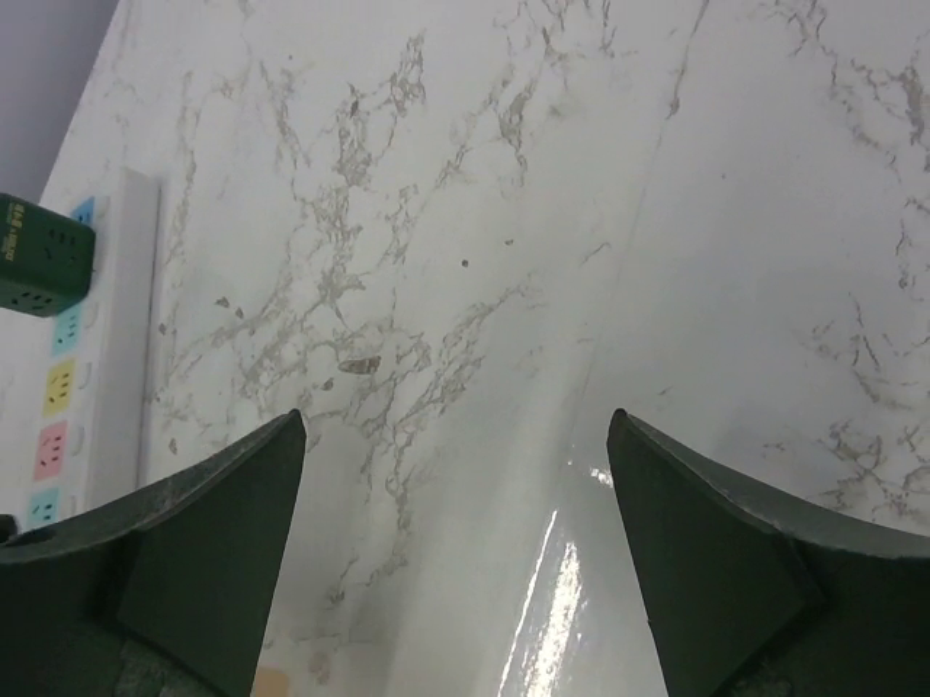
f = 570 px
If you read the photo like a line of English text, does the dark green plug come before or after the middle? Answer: before
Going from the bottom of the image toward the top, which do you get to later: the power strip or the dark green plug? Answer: the dark green plug
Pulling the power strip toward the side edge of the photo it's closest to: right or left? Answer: left
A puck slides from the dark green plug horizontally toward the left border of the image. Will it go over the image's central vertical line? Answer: no
